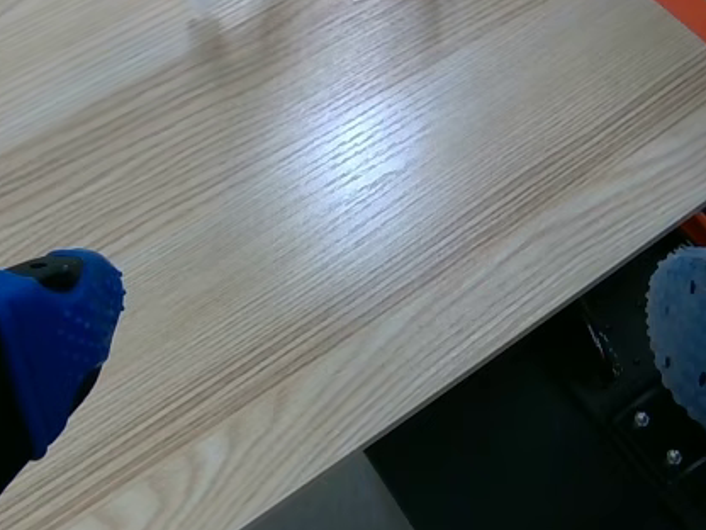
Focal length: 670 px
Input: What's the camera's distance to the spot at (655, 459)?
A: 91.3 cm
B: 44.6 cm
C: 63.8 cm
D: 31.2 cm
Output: B
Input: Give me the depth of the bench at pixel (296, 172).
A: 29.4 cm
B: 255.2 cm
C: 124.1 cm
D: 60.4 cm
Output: A
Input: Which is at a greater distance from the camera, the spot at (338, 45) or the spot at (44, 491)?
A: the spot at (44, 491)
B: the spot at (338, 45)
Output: B
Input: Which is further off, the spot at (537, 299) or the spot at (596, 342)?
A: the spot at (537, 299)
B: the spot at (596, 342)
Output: B
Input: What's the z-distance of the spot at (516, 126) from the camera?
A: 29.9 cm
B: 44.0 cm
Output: A
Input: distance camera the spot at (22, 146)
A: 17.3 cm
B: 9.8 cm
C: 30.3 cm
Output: C
